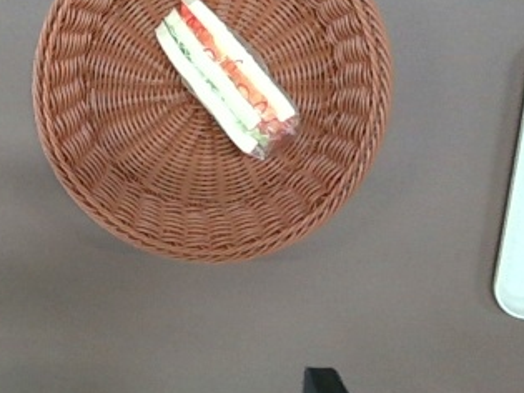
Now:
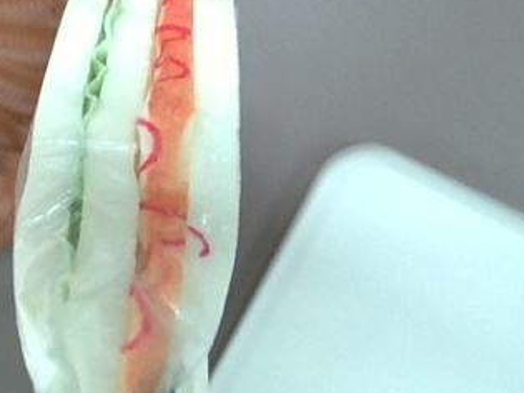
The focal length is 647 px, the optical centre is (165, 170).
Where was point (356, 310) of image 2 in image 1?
out of view
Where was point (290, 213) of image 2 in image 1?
[516, 101]
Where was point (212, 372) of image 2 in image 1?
[500, 230]
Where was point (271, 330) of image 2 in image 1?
out of view
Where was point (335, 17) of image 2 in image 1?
out of view
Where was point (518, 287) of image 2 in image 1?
out of view
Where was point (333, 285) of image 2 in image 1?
out of view
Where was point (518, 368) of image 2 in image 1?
out of view
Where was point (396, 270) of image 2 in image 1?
out of view
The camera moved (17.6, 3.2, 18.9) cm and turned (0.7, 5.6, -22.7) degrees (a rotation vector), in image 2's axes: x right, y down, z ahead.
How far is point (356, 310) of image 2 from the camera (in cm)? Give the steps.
In image 1: out of view, so can't triangulate
Depth by eye ≈ 42.8 cm
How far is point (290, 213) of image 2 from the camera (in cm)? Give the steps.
In image 1: (516, 101)
Lens distortion: small
Without the rotation = (516, 101) rotated by (-0.7, -5.6, 22.7) degrees = (437, 234)
Parallax in x = 437 - 290 = 147 px
Pixels from centre = 437 - 165 = 272 px
Depth = (focal length * move right - pixels from centre * move ahead) / parallax = (647 * 17.6 - 272 * 18.9) / 147 = (11387.2 - 5140.8) / 147 = 6246.4 / 147 = 42.5 cm
